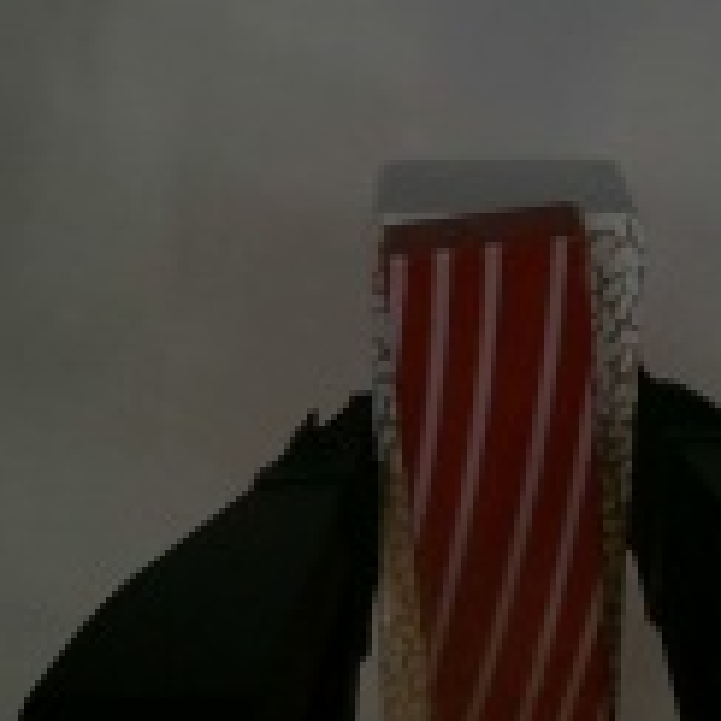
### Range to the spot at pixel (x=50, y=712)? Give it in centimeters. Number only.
7.7

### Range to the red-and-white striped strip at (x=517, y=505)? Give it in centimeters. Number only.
12.2

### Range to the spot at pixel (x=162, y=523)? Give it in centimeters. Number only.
26.0

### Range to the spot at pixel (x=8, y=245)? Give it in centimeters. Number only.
24.6

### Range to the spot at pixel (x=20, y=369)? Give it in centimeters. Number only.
25.5

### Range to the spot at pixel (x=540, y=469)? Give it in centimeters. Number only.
12.0

